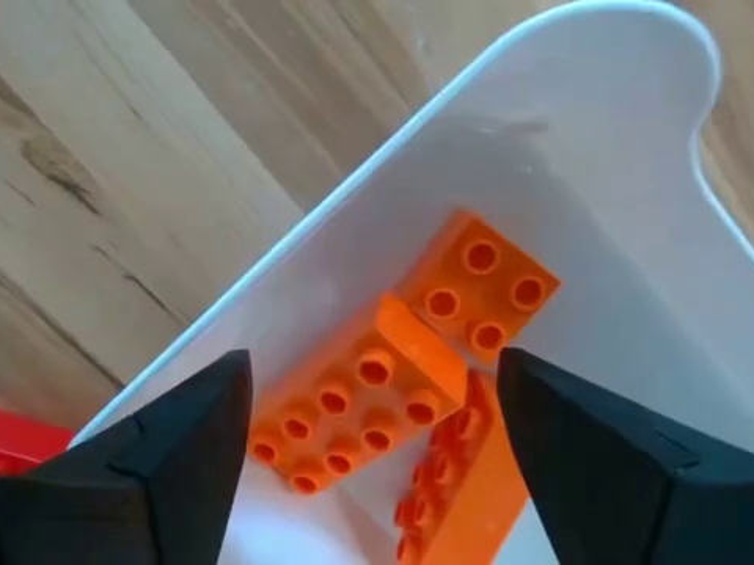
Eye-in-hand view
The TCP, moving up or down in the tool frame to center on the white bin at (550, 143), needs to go 1.7in up.
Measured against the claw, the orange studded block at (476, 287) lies right.
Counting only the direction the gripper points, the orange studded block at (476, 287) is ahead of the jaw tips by 1.2in.
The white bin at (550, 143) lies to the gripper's right.
